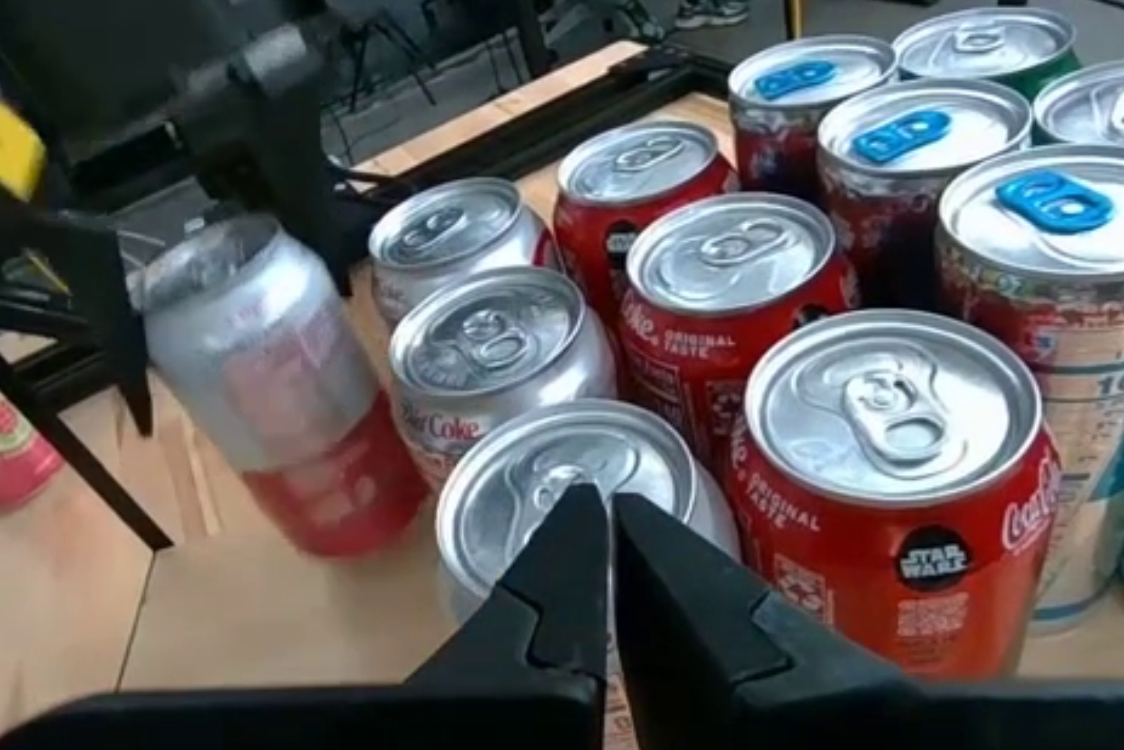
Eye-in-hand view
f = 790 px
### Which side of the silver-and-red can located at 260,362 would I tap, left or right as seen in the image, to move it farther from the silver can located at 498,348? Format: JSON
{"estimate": "right"}

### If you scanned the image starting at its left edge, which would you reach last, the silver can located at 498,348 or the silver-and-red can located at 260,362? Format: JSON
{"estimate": "the silver can"}

